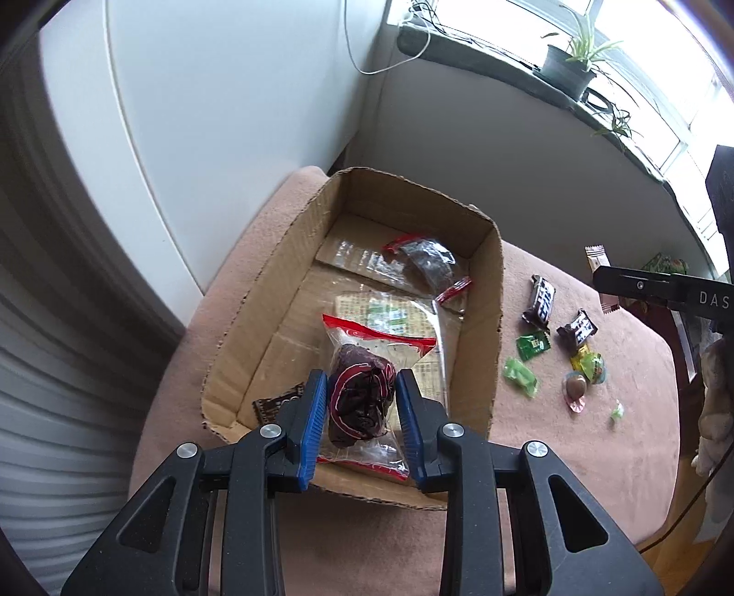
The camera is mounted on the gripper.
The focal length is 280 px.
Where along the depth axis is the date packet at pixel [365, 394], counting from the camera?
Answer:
approximately 111 millimeters
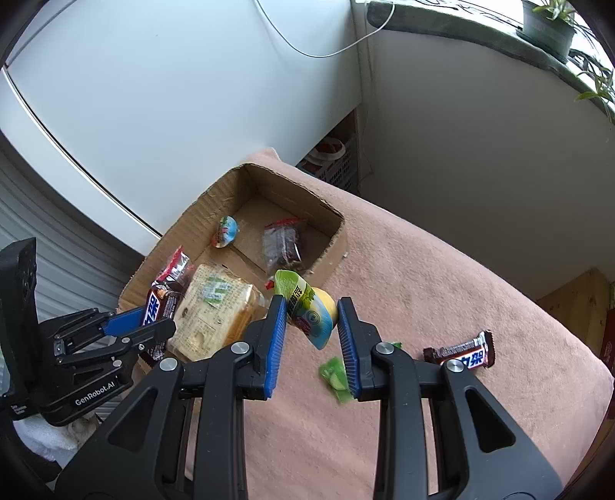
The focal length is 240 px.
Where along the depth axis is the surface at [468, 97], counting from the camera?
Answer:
approximately 373 millimeters
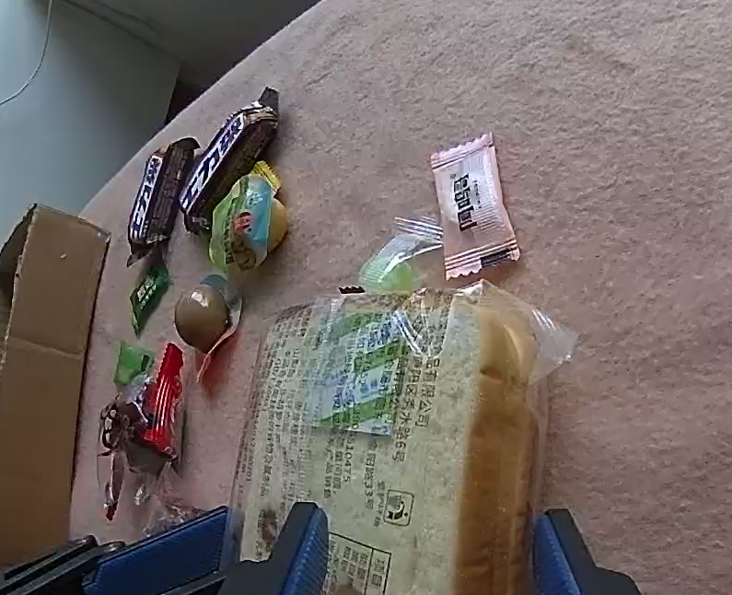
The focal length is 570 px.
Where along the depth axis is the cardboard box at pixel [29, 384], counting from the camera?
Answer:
approximately 311 millimeters
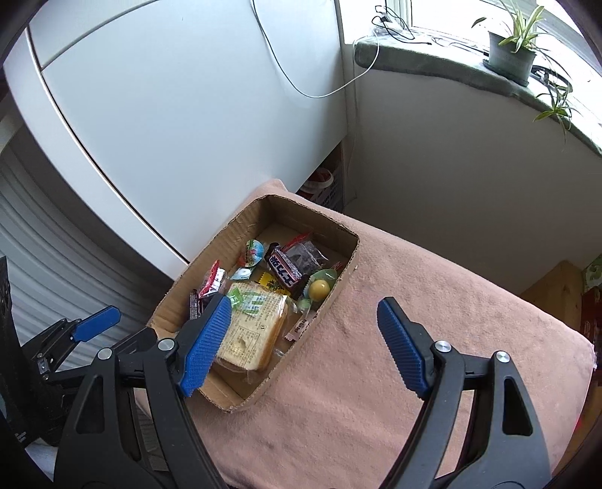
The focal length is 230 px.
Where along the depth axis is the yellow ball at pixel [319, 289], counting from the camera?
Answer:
approximately 277 millimeters
